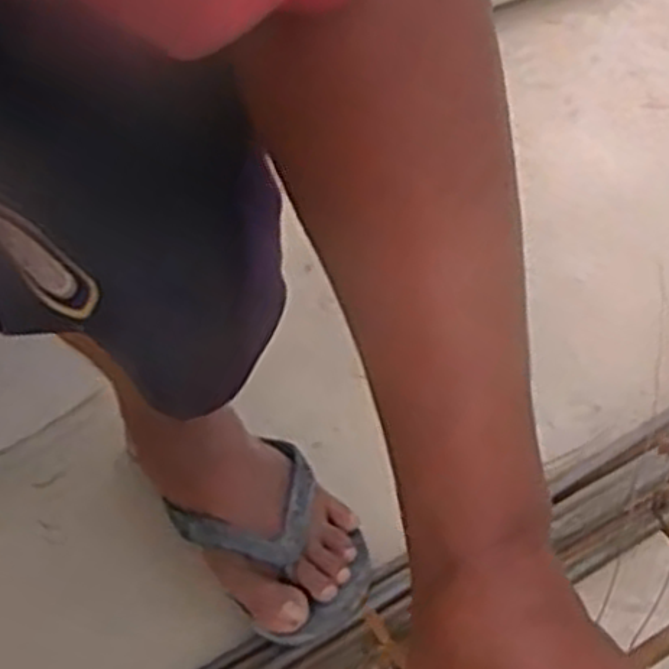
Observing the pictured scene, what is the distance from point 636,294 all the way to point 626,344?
2.43 inches

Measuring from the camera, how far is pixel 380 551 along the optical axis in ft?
2.391

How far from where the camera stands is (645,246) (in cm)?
88.7

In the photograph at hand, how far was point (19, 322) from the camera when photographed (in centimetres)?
45.0

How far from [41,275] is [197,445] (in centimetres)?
31.9

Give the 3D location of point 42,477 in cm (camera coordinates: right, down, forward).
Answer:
(-21.9, 11.0, 78.5)

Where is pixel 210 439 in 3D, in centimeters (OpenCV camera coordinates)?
(-8.3, 7.3, 69.1)

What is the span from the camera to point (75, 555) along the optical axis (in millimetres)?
733

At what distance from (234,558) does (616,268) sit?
0.439m

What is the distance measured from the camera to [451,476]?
0.956 feet

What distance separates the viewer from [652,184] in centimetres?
97.1

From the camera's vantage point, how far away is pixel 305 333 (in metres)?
0.867

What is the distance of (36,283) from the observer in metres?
0.396

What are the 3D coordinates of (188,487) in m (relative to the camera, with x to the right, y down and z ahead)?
(-0.096, 0.104, 0.680)

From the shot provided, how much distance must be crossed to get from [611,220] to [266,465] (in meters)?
0.432

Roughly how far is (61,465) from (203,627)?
0.647ft

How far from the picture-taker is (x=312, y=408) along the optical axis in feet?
2.653
